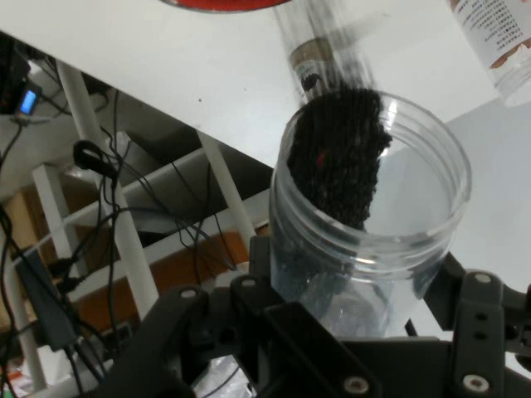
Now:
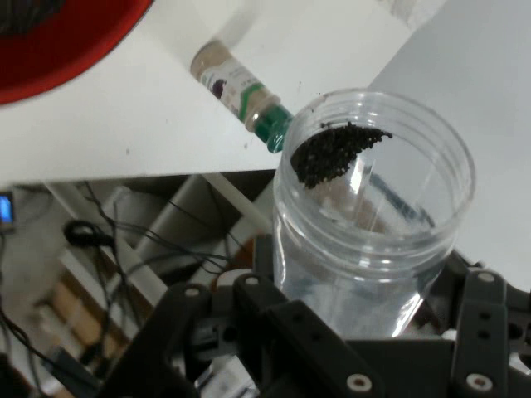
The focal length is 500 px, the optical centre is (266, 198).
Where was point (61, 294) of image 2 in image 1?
[16, 205]
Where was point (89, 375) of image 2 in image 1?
[53, 287]
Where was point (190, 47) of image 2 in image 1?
[304, 34]
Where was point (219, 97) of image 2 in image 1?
[307, 90]
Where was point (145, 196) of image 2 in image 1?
[140, 150]
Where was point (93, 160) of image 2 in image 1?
[170, 94]
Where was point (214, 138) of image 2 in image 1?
[268, 124]
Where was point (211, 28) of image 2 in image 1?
[330, 26]
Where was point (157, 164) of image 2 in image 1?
[212, 124]
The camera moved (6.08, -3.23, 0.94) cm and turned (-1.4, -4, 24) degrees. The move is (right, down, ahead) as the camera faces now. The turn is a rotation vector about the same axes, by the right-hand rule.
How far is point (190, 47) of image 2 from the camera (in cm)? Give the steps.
Same point in image 1: (304, 34)
Lens distortion: small
Without the rotation = (304, 34) rotated by (1.4, 4, -24) degrees = (265, 12)
Disparity in x = 265 - 190 = 75 px
Pixels from centre = 265 - 266 = -1 px
Depth = (focal length * move right - pixels from centre * move ahead) / disparity = (500 * 6.08 - (-1) * 0.94) / 75 = (3040 - (-0.94)) / 75 = 3040.94 / 75 = 40.5 cm
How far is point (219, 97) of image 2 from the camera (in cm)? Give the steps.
Same point in image 1: (307, 90)
Lens distortion: small
Without the rotation = (307, 90) rotated by (1.4, 4, -24) degrees = (291, 62)
Disparity in x = 291 - 219 = 72 px
Pixels from centre = 291 - 266 = 25 px
Depth = (focal length * move right - pixels from centre * move ahead) / disparity = (500 * 6.08 - 25 * 0.94) / 72 = (3040 - 23.5) / 72 = 3016.5 / 72 = 41.9 cm
